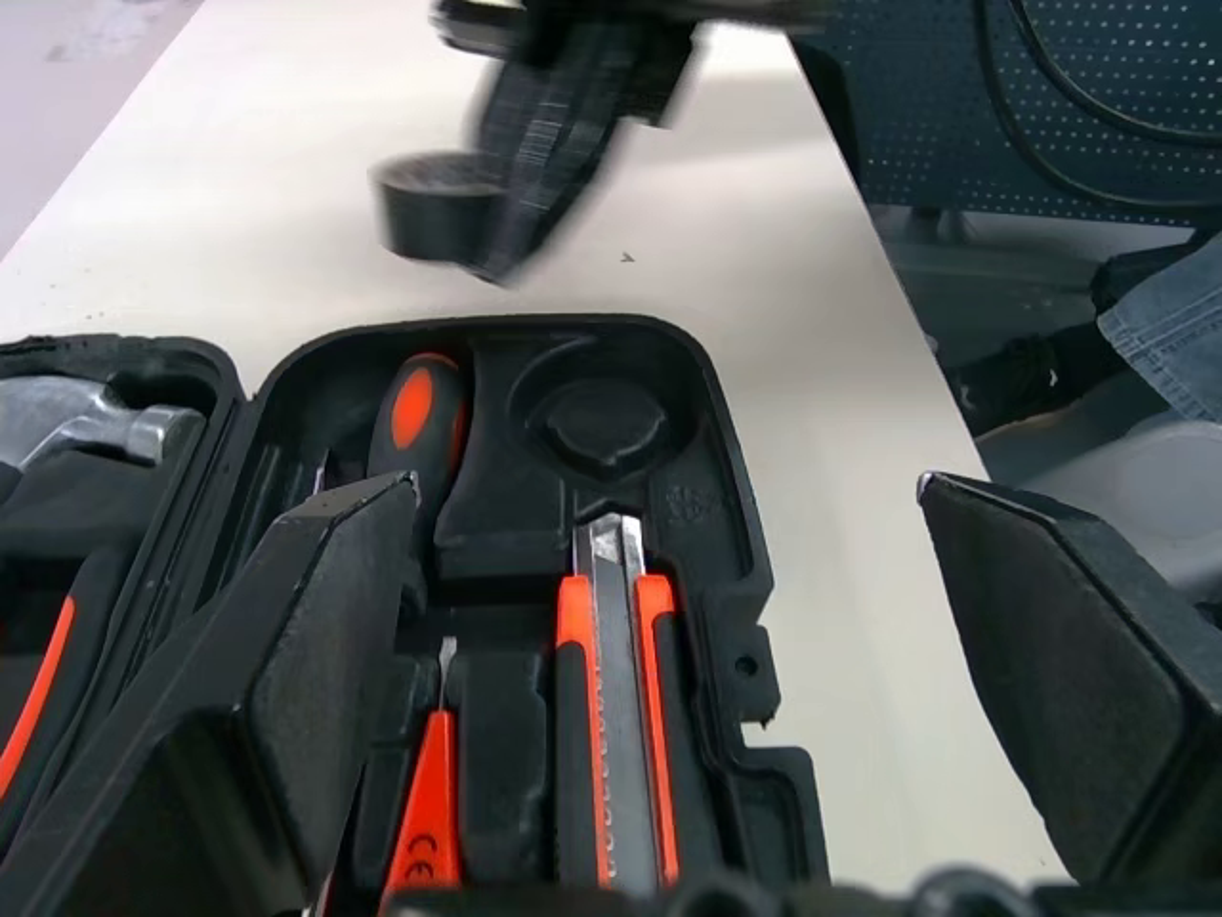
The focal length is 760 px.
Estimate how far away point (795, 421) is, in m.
0.247
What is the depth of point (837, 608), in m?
0.204
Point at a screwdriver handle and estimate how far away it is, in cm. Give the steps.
Pixel: (422, 415)
Endpoints: (374, 430), (459, 458)
Size in the image = √((459 - 374)² + (458 - 430)²) = 89 px
True size ≈ 2.7 cm
Depth = focal length · true size / size in the image = 760 · 2.7 / 89 = 23.1 cm
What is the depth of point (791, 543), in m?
0.218
